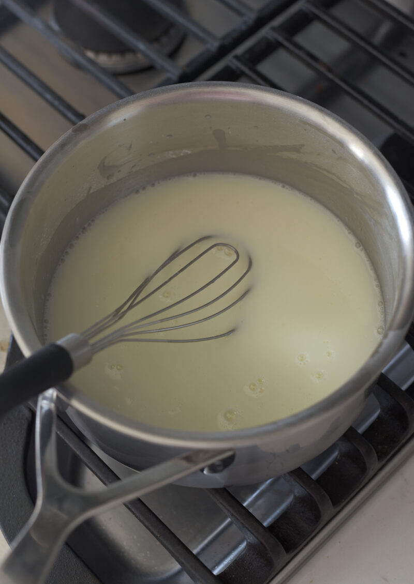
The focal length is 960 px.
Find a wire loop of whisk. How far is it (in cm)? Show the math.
Location: (147, 319)
Edge pixels: (90, 344), (251, 260)
Size in pixels = sqrt((251 - 90)^2 + (344 - 260)^2) = 182 px
Real size ≈ 8.9 cm
Distance from the camera = focal length * real size / size in pixels = 960 * 8.9 / 182 = 46.9 cm
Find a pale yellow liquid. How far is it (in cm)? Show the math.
Location: (271, 321)
Edge pixels: (47, 302), (382, 307)
Size in pixels = sqrt((382 - 47)^2 + (307 - 302)^2) = 335 px
Real size ≈ 17.1 cm
Distance from the camera = focal length * real size / size in pixels = 960 * 17.1 / 335 = 49.0 cm
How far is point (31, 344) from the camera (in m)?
0.390
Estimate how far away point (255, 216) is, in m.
0.528
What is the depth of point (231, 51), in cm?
53.4
